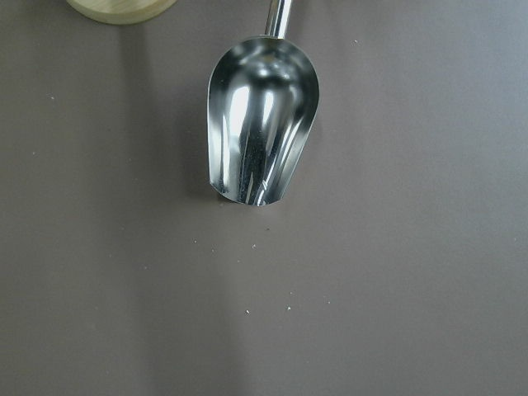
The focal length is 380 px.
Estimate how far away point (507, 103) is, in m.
0.361
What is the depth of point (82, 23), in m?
0.377
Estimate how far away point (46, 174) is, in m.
0.372
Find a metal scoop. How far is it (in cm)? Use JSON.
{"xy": [260, 131], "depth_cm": 34.2}
